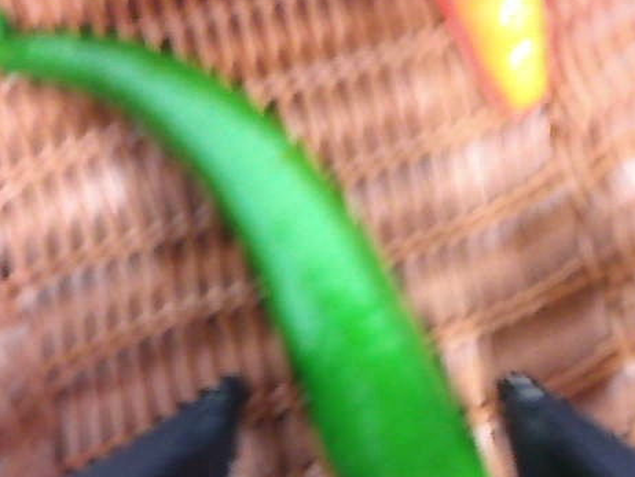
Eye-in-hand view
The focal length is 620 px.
So how far away from us is the green pepper located at (337, 325) in this picture? Use a full sentence.

The camera is separated from the green pepper located at (337, 325) by 11.0 cm.

What is the distance between the camera and the basket located at (90, 213)? Use a full sentence.

From the lens, the basket located at (90, 213) is about 15.0 cm away.

What distance is the spot at pixel (422, 215) from the camera at? Use a full sentence.

The distance from the camera to the spot at pixel (422, 215) is 14.7 cm.

How far is the basket located at (90, 213) located from the green pepper located at (337, 325)? Use a full sentence.

Between the basket located at (90, 213) and the green pepper located at (337, 325), the distance is 7.1 cm.

Given 7 cm, is the spot at pixel (458, 4) nearer the camera than that? Write 1 for yes and 0 for no.

0

